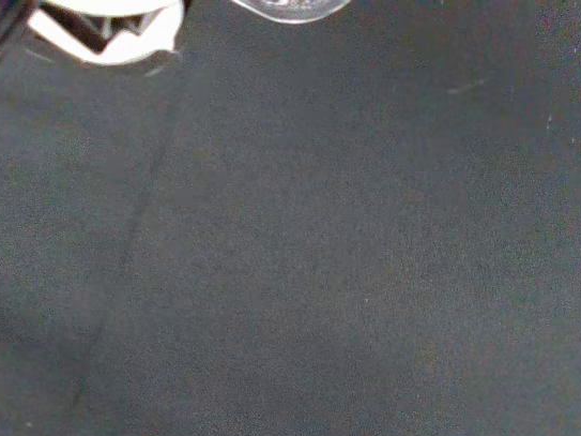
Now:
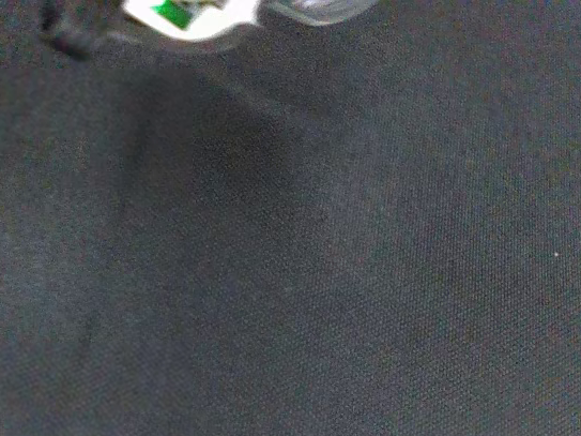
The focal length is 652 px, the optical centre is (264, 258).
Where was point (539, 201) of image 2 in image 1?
[365, 263]
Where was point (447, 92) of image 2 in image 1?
[319, 193]
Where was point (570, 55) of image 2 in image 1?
[398, 174]
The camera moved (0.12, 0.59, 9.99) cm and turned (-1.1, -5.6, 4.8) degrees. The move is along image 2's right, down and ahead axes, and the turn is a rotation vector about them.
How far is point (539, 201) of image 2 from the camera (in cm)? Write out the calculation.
Same point in image 1: (365, 263)
Lens distortion: small
Without the rotation = (365, 263) rotated by (1.1, 5.6, -4.8) degrees = (431, 239)
Disparity in x = 431 - 539 = -108 px
Pixels from centre = 431 - 264 = 167 px
Depth = (focal length * move right - pixels from centre * move ahead) / disparity = (652 * 0.12 - 167 * 9.99) / (-108) = (78.24 - 1668.33) / (-108) = -1590.09 / (-108) = 14.7 cm
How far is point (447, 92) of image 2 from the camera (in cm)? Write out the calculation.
Same point in image 1: (319, 193)
Lens distortion: small
Without the rotation = (319, 193) rotated by (1.1, 5.6, -4.8) degrees = (378, 172)
Disparity in y = 172 - 92 = 80 px
Pixels from centre = 172 - 258 = -86 px
Depth = (focal length * move down - pixels from centre * move ahead) / disparity = (652 * 0.59 - (-86) * 9.99) / 80 = (384.68 - (-859.14)) / 80 = 1243.82 / 80 = 15.5 cm
